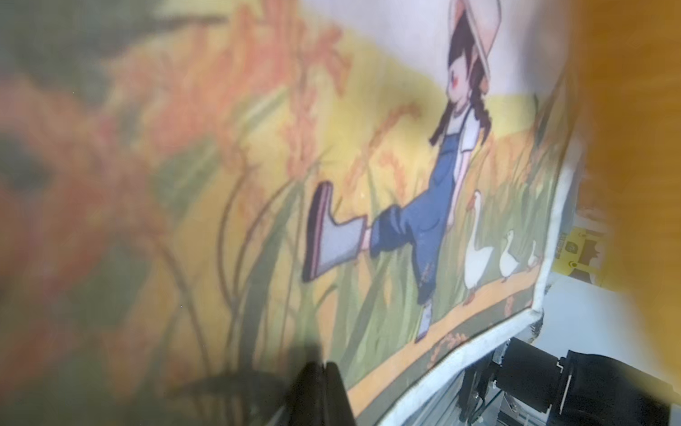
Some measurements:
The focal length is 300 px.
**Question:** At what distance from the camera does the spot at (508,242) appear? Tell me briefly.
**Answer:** About 195 mm.

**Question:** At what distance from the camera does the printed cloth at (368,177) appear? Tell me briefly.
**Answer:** About 91 mm.

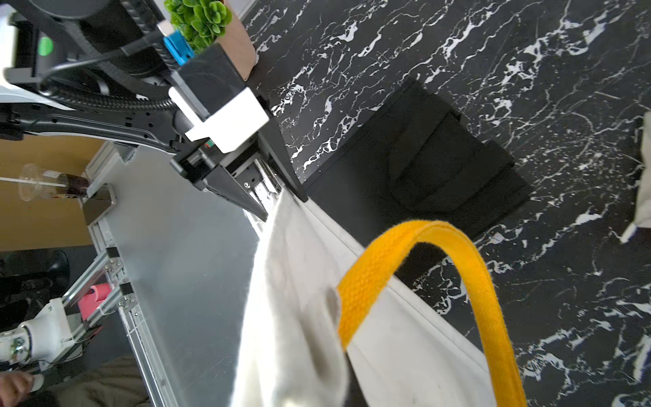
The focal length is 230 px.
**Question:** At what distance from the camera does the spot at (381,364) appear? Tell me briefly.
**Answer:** About 225 mm.

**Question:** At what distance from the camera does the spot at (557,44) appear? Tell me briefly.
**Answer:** About 345 mm.

